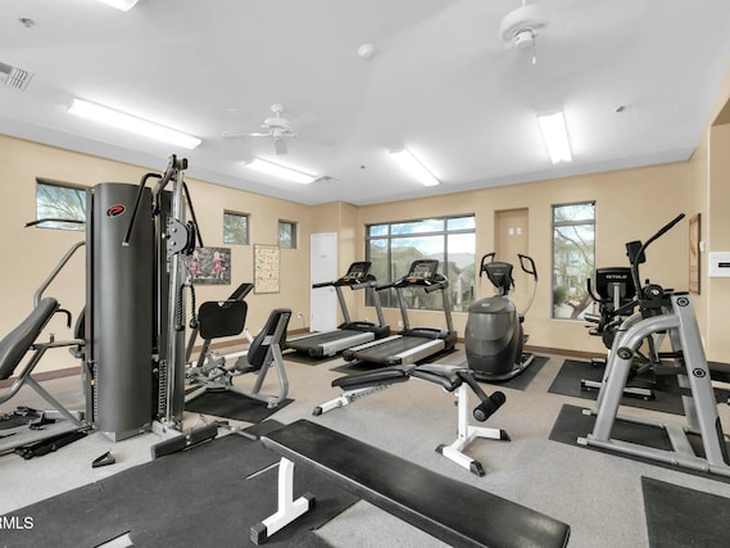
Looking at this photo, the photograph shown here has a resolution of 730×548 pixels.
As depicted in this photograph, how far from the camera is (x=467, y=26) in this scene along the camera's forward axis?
2.52m

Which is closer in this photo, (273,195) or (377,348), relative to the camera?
(377,348)

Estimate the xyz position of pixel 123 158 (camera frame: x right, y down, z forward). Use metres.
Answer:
(-3.41, -1.63, 4.94)

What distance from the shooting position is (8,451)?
2530 mm

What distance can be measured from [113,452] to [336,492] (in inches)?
69.2

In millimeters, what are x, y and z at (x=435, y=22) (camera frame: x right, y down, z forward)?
(477, -1720, 2477)

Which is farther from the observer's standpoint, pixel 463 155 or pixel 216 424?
pixel 463 155

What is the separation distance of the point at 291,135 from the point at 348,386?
9.40 ft

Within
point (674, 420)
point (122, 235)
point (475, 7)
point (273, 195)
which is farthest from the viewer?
point (273, 195)

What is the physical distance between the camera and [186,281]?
2.92m

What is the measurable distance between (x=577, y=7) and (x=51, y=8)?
134 inches

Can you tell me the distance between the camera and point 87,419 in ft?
9.45

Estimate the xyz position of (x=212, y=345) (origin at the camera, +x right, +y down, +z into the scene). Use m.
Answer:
(-2.71, 1.27, 6.25)

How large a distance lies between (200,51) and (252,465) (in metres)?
3.09

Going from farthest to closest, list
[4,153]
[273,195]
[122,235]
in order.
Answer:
1. [273,195]
2. [4,153]
3. [122,235]

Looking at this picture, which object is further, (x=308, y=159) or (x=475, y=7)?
(x=308, y=159)

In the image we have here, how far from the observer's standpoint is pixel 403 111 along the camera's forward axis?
3.75 metres

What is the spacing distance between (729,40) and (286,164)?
469cm

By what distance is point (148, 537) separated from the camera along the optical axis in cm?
175

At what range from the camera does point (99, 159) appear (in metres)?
4.86

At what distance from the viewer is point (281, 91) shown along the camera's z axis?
3.33 m

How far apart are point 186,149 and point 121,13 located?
2.45m

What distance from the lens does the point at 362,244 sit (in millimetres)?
8456
